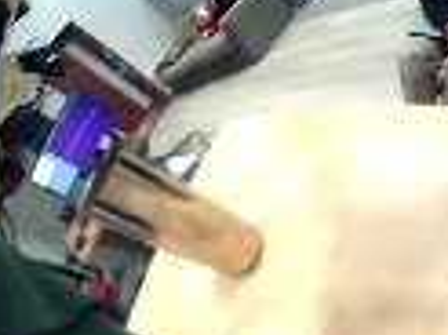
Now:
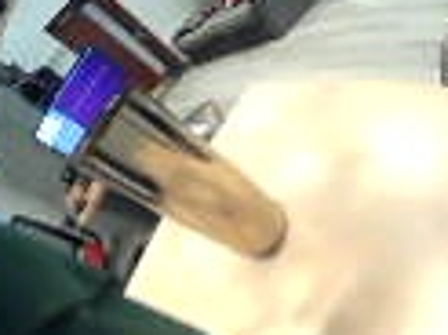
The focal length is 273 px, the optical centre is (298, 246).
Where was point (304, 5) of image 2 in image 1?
[276, 28]
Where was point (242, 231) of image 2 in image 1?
[224, 253]
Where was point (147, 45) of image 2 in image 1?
[131, 80]
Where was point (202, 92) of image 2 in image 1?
[187, 123]
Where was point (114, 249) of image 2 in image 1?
[116, 282]
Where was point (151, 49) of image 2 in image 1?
[134, 83]
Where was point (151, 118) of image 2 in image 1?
[137, 170]
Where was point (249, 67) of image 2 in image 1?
[229, 94]
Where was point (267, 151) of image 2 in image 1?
[245, 180]
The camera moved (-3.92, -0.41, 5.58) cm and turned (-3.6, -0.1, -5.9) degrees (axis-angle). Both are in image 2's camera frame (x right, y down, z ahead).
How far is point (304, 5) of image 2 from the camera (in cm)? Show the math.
Match in image 1: (276, 28)
Lens distortion: too large to triangulate
Depth ≈ 229.3 cm
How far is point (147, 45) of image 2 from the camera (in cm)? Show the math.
Match in image 1: (131, 80)
Lens distortion: too large to triangulate
Depth ≈ 307.9 cm
